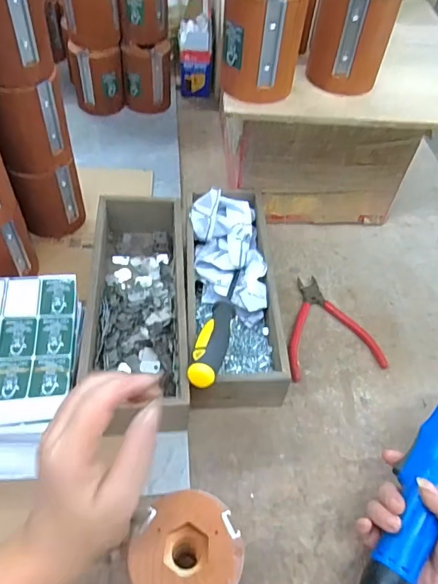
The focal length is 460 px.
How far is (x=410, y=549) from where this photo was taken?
369 mm

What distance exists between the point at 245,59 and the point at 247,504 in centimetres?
42.6

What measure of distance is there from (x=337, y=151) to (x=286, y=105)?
11.2 centimetres

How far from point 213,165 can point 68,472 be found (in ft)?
1.879

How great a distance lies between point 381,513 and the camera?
0.385 meters

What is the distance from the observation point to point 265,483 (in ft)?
1.459

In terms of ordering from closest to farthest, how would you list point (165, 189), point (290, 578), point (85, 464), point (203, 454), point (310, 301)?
point (85, 464)
point (290, 578)
point (203, 454)
point (310, 301)
point (165, 189)

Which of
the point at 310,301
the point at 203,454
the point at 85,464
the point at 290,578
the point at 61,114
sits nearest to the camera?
the point at 85,464

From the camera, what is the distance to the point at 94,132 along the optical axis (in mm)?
793

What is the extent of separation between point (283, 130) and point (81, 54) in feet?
1.235

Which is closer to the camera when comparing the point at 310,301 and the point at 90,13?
the point at 310,301

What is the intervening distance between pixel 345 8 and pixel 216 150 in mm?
338

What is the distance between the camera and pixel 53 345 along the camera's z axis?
44.7 centimetres

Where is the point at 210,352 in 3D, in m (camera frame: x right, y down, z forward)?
(-0.008, 0.056, 0.433)

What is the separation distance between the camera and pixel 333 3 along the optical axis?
45.1cm

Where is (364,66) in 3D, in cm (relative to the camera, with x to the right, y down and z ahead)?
(15.4, -23.9, 48.9)

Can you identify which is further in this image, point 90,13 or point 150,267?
point 90,13

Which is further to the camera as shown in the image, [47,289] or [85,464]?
[47,289]

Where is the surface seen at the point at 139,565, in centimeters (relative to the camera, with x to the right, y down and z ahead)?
(-5.3, 18.4, 31.2)

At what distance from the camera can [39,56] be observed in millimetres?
460

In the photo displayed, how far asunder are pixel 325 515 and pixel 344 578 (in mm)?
51

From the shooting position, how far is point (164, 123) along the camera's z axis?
2.620 ft

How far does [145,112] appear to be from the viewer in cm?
80.9
